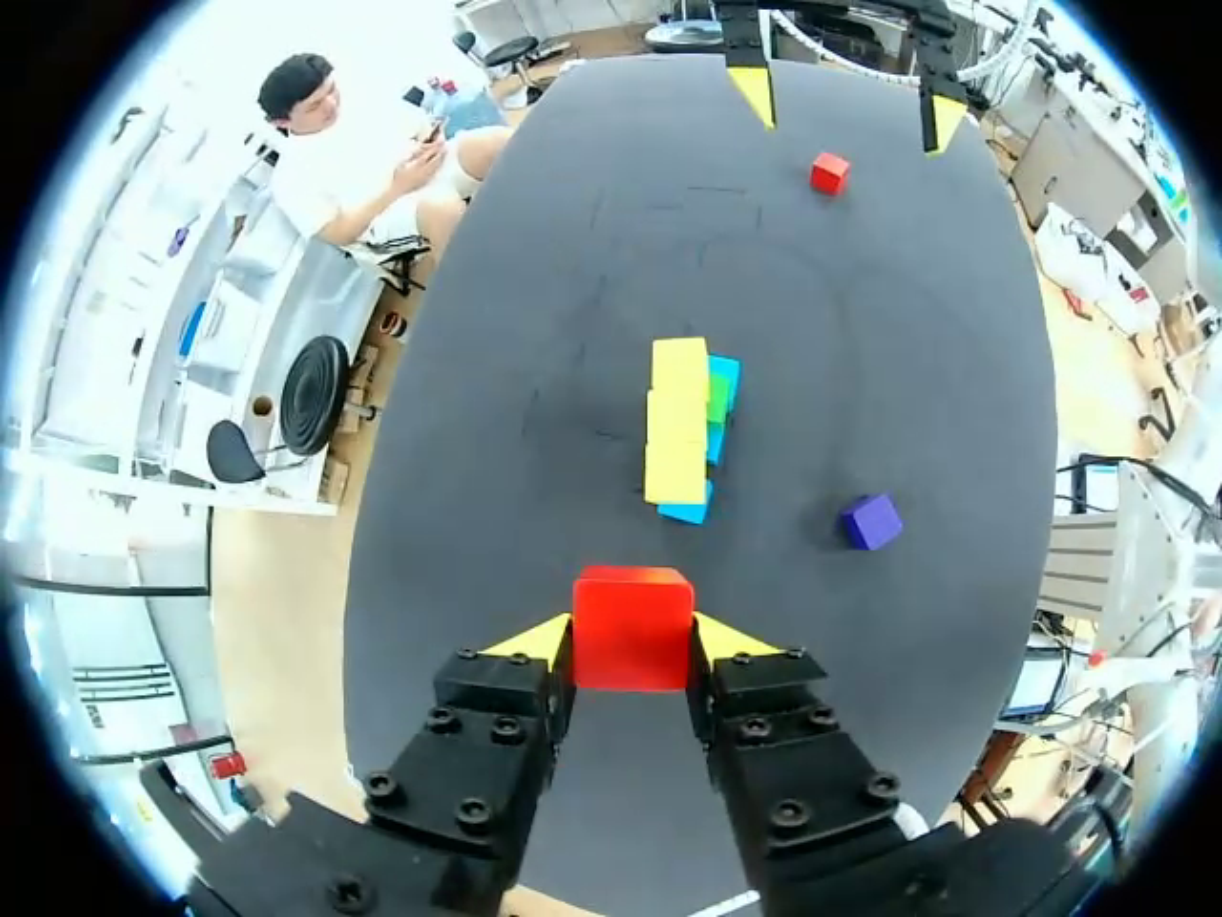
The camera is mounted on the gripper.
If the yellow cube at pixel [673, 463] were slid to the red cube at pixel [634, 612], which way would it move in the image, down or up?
down

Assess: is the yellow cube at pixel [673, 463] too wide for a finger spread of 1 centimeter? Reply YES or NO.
YES

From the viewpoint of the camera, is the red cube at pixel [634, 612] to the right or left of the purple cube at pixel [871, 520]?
left

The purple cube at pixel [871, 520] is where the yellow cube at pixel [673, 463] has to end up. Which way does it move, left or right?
right

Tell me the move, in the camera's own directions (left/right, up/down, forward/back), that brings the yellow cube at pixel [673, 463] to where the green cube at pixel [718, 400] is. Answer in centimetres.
3.2 right, 3.9 up, 3.1 forward

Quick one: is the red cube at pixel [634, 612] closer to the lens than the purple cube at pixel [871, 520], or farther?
closer

